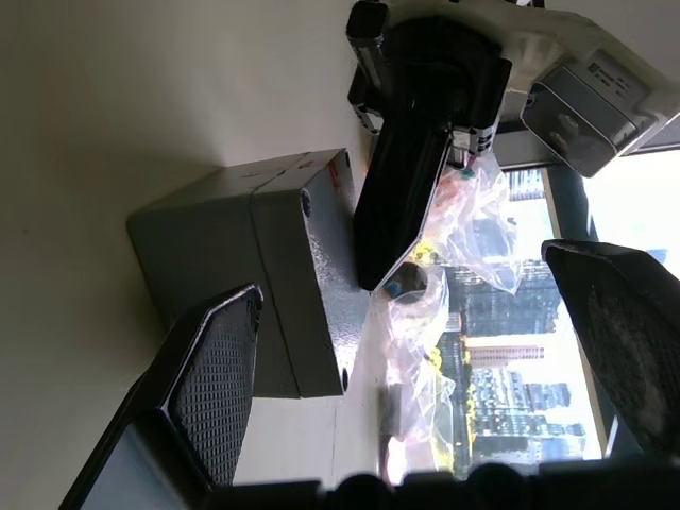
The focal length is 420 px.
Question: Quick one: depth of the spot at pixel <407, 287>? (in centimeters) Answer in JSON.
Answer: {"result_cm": 56.7}

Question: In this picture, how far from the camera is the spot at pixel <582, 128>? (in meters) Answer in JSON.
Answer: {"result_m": 0.160}

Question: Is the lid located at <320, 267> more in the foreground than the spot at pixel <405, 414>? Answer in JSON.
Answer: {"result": true}

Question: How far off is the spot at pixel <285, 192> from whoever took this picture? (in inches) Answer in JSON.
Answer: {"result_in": 4.5}

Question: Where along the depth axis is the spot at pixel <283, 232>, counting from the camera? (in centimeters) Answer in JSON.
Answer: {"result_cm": 11.7}

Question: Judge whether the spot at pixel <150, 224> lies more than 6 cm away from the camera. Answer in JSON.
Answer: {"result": true}

